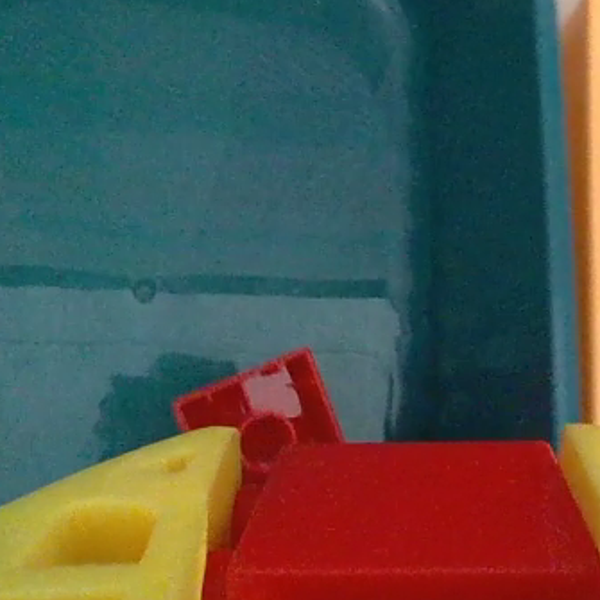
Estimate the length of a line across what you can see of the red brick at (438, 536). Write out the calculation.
Actual span ~ 3.2 cm
Opposite edges: (237, 536), (590, 536)
Apparent span = 590 - 237 = 353 px
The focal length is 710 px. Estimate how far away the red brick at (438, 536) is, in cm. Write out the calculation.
Distance from the camera = focal length * actual span / apparent span = 710 * 3.2 / 353 = 6.4 cm
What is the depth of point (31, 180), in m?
0.174
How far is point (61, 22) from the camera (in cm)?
18.4
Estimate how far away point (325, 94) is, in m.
0.200
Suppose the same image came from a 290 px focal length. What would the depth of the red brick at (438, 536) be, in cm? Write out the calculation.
Distance from the camera = focal length * actual span / apparent span = 290 * 3.2 / 353 = 2.6 cm
